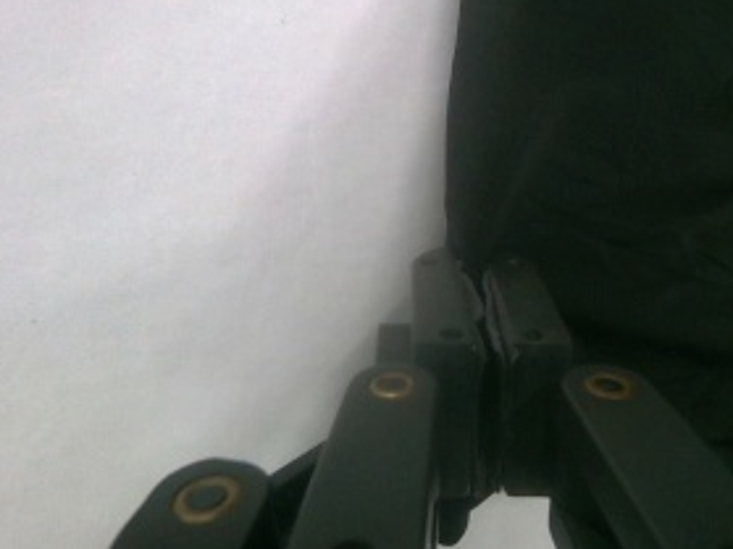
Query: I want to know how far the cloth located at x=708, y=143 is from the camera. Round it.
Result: Approximately 16 centimetres.
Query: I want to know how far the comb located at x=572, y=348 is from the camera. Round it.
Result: No comb in this image.
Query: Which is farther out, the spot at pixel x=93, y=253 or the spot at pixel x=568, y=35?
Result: The spot at pixel x=568, y=35.
